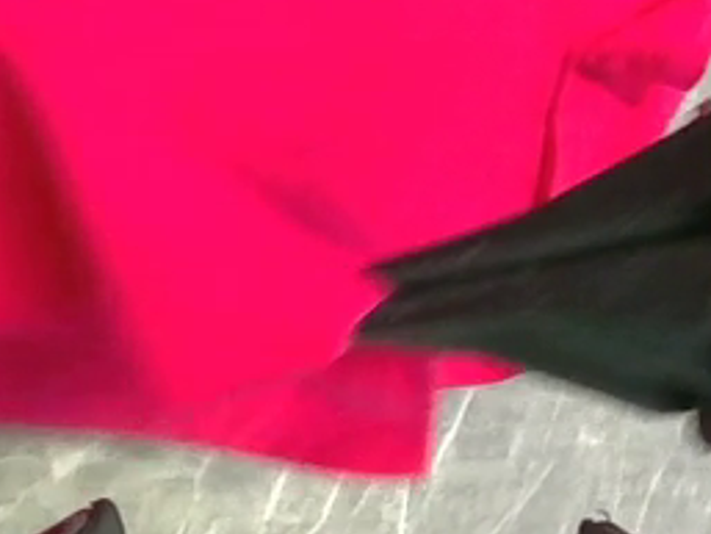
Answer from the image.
Please report the distance between the lens and the spot at pixel [681, 186]. Reply in plain English. Roughly 186 millimetres from the viewpoint.
Estimate depth: the spot at pixel [352, 485]. Reply in plain English. Its depth is about 390 millimetres.
Give me the range from the camera to the spot at pixel [219, 195]. Reply in plain English. It's about 193 millimetres away.
What is the distance between the camera and the spot at pixel [167, 195]? Reply in plain English. 183 millimetres from the camera.
i need the depth for the spot at pixel [78, 504]
Reply in plain English. Around 293 millimetres.
Guess how far the spot at pixel [590, 302] is from the lens. Reply in plain English. About 192 millimetres from the camera.
Estimate the distance that separates the spot at pixel [167, 195] and the spot at pixel [78, 504]. Reply in plain English. That's roughly 142 millimetres.
How far is the spot at pixel [659, 385] from me, looking through this camera? Reply in plain English. It's 222 millimetres away.
